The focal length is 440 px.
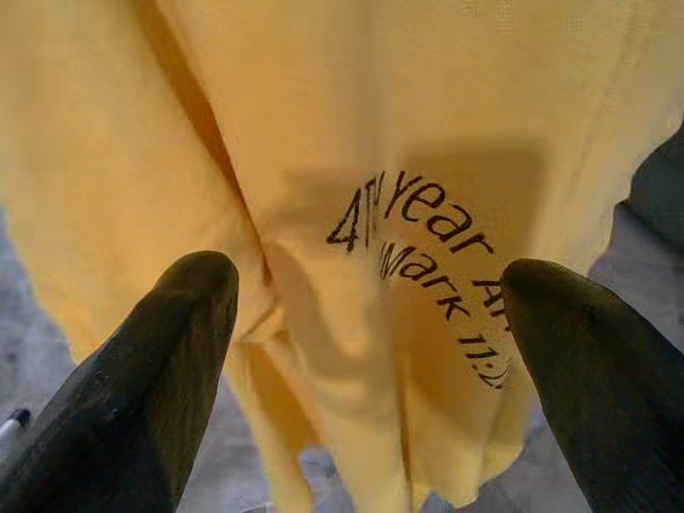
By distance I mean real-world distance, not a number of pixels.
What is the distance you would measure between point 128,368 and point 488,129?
107 mm

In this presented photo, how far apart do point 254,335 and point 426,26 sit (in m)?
0.111

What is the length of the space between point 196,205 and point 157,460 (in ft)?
0.247

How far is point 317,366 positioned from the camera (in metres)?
0.175

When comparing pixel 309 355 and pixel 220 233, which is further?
pixel 309 355

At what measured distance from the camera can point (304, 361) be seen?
6.89 inches

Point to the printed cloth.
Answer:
(428, 234)

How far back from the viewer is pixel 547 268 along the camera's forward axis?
92 mm

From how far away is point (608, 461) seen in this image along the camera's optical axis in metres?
0.067

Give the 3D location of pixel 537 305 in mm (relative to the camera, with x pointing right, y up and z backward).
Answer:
(38, -10, -86)

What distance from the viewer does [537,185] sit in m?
0.140

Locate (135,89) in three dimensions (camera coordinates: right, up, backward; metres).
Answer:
(-0.047, 0.037, -0.098)

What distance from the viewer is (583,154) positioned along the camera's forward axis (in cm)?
13.2

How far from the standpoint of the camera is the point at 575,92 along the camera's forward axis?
4.62 inches

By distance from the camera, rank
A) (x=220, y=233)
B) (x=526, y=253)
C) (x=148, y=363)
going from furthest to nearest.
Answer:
(x=526, y=253), (x=220, y=233), (x=148, y=363)

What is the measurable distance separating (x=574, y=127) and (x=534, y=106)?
16 mm

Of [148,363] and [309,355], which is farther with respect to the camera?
[309,355]

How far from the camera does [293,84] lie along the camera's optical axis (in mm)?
101
